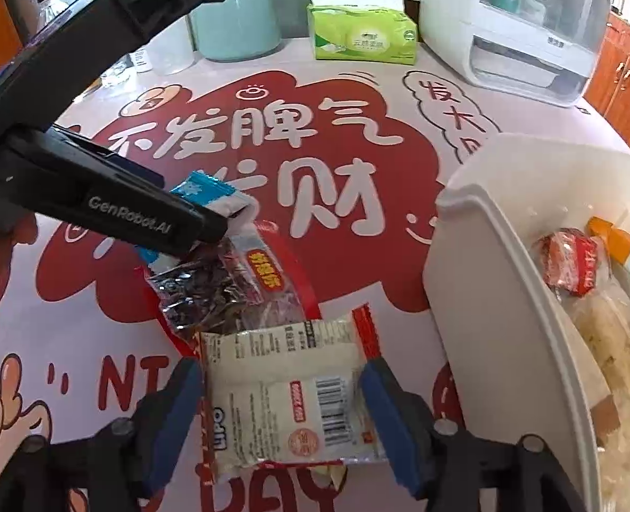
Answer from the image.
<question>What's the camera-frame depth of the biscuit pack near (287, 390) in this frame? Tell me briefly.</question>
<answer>Approximately 10.9cm.</answer>
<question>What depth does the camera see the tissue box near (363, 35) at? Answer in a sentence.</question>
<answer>Its depth is about 30.7cm.</answer>
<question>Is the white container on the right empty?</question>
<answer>No, there are packaged items inside it.</answer>
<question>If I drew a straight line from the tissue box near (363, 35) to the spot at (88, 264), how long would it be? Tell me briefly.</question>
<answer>Best guess: 35.9cm.</answer>
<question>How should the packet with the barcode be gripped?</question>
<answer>Grip it gently from both sides so that the soft packaging isn't crushed or torn.</answer>
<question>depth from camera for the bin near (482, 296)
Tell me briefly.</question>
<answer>10.6cm or so.</answer>
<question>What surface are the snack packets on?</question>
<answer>They are on a table covered with a pink cloth or mat printed with a red cloud shape and white Chinese characters.</answer>
